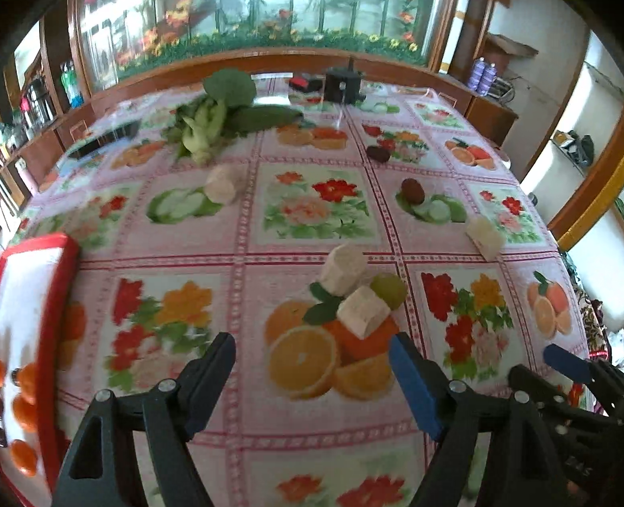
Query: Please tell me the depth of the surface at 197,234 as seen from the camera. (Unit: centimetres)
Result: 18.4 cm
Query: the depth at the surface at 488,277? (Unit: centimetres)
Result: 18.4 cm
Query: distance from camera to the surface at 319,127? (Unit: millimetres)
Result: 298 mm
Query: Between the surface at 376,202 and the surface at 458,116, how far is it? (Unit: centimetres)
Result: 36.2 cm
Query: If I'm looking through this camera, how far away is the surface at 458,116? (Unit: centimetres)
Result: 37.4 cm
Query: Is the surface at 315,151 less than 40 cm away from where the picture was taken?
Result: yes
